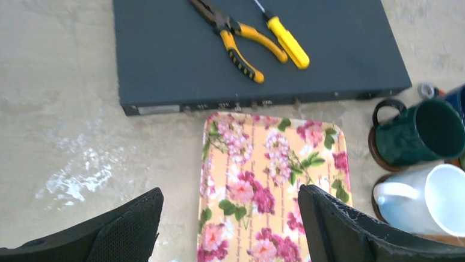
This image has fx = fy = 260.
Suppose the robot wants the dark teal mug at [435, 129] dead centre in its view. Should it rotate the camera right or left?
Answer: right
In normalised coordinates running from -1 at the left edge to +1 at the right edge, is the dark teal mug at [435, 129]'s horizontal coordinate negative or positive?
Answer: positive
